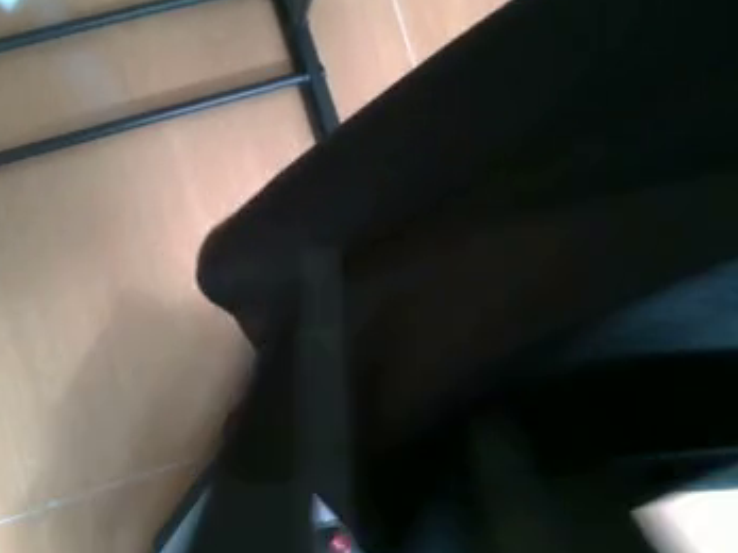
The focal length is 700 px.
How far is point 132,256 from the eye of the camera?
3.454 ft

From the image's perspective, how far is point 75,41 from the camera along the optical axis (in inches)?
41.67

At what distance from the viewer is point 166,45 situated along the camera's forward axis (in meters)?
1.090

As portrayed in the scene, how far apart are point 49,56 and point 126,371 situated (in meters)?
0.497

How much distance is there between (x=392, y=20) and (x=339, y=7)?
9.1cm

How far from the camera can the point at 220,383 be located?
1.067 metres

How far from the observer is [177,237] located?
107.0 cm

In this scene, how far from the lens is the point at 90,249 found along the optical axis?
1039 millimetres

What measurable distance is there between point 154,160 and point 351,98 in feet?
1.096

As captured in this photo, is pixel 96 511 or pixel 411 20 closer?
pixel 96 511

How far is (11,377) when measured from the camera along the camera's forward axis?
99.5 cm

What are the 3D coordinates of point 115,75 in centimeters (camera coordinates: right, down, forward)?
(-39.4, -31.2, 106.7)

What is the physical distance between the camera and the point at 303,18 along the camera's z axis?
1.078 metres

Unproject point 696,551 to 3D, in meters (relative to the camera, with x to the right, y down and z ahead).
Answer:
(0.558, 0.472, 1.203)

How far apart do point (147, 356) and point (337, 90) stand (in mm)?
522

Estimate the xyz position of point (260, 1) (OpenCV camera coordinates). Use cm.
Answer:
(-17.7, -44.6, 113.0)

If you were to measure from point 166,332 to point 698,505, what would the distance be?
94.3cm

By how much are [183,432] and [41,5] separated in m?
0.693

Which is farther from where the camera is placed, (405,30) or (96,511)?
(405,30)

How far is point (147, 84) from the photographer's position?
3.533 ft
